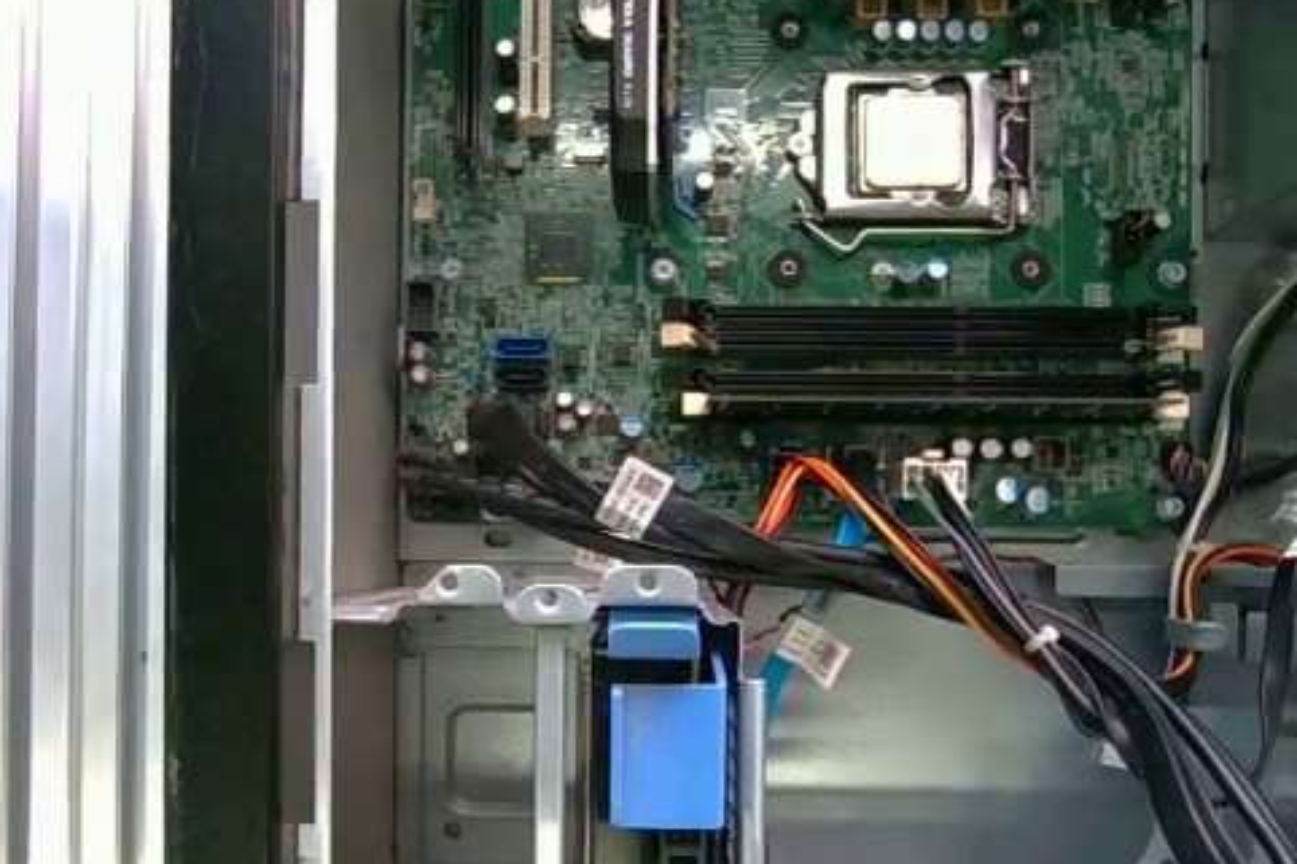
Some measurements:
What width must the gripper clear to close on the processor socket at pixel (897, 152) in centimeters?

4.9

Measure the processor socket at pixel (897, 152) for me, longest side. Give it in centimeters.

7.2

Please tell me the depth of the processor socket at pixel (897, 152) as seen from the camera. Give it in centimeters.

32.5

